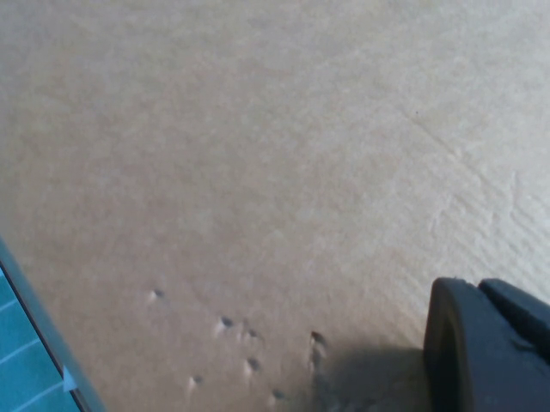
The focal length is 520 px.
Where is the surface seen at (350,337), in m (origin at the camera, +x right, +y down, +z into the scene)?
(0.019, 0.029, 0.122)

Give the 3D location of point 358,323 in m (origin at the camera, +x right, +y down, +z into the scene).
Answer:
(0.021, 0.026, 0.125)

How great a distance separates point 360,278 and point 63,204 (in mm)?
81

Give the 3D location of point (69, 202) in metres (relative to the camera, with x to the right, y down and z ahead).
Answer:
(-0.054, -0.003, 0.141)

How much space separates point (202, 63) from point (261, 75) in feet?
0.07

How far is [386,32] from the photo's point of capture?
0.18 metres

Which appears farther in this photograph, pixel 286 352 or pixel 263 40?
pixel 263 40

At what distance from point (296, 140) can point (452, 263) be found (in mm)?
55

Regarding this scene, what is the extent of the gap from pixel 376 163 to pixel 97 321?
0.280 feet

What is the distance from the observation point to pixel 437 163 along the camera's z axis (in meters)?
0.15

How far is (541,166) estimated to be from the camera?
150 millimetres

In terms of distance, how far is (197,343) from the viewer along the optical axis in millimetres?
122

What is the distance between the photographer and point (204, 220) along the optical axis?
139 mm

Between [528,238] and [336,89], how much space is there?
0.07 meters

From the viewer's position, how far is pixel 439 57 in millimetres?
170

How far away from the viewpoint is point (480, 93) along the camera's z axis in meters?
0.16

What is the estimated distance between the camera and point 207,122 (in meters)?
0.15

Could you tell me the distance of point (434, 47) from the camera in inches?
6.80

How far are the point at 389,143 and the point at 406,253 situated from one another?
3.5 centimetres
